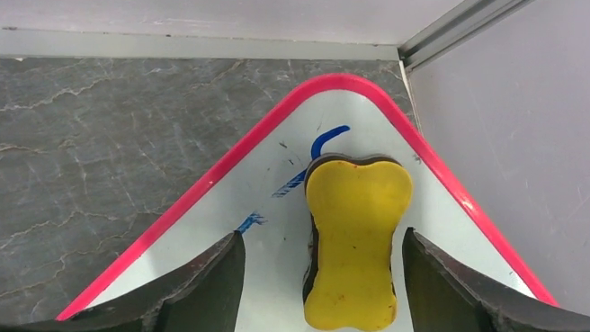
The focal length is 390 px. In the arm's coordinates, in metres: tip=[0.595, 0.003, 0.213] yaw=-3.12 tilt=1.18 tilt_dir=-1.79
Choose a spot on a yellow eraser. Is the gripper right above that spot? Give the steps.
Yellow eraser: at (353, 240)
Going straight down, the gripper lands at: (324, 240)
Error right in the image ~ 0.005 m
Error up in the image ~ -0.001 m
Image right, in the arm's axes = (cos(yaw), sin(yaw)) = (cos(-3.12), sin(-3.12)) = (-1.000, -0.022)
Image up, in the arm's axes = (-sin(yaw), cos(yaw)) = (0.022, -1.000)
Move = error right * image right + error up * image up = 0.005 * (-1.000, -0.022) + (-0.001) * (0.022, -1.000) = (-0.005, 0.001) m
Target = tip + move = (0.595, 0.003) + (-0.005, 0.001) = (0.590, 0.004) m
Distance to move = sqrt((-0.005)**2 + 0.001**2) = 0.005 m
Lined up (within 0.02 m)? 0.005 < 0.02, so yes
